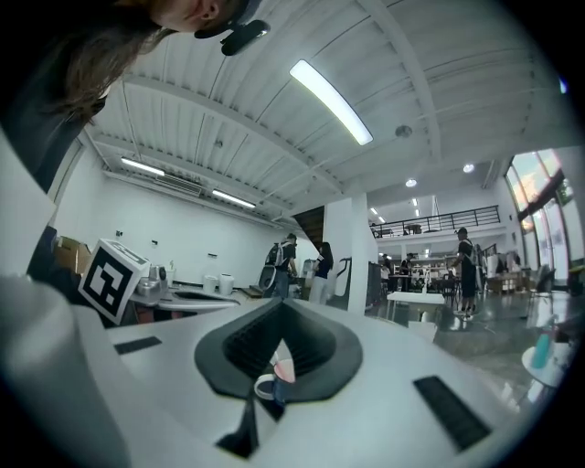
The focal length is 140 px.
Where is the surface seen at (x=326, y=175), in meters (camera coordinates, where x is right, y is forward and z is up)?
(0.725, 2.399, 1.070)

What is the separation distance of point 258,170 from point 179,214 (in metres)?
2.75

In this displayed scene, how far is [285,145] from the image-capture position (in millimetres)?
1846

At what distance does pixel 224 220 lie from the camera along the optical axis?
13.842ft

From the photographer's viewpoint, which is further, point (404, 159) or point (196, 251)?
point (196, 251)

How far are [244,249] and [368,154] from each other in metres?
4.28

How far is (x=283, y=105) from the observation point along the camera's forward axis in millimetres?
1299

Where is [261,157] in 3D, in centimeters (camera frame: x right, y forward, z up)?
(-46.2, 226.8, 136.0)

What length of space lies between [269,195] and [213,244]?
2412 millimetres

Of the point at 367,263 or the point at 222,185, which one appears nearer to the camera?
the point at 367,263

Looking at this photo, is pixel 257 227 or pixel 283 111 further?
pixel 257 227

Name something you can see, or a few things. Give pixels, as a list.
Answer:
- cup (272, 385)

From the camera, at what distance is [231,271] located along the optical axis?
426.7cm

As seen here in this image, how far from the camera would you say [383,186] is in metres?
2.06

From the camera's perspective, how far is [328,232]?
306.0 centimetres

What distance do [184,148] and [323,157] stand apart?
8.461 ft

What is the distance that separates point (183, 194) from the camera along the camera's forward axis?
126.04 inches

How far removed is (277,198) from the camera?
3690 millimetres
